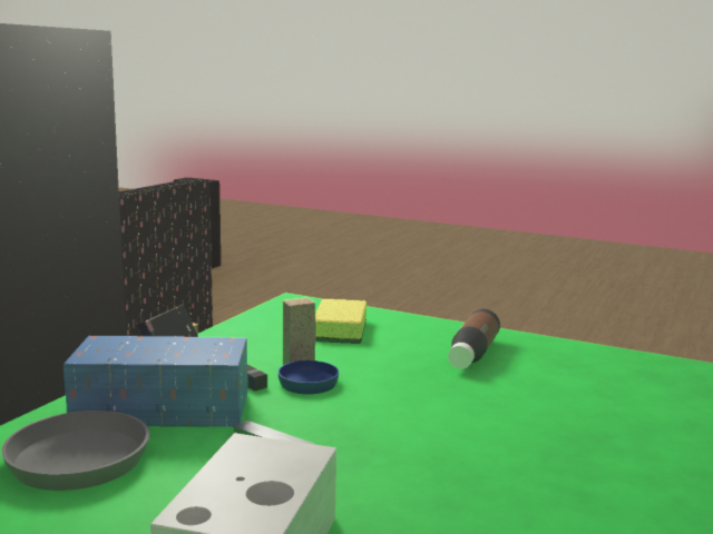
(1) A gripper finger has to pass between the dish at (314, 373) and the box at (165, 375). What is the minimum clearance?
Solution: 0.040m
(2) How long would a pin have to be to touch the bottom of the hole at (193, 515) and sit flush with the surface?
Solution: 0.008m
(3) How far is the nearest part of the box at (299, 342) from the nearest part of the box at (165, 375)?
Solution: 0.082m
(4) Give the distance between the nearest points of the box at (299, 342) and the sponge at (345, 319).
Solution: 0.073m
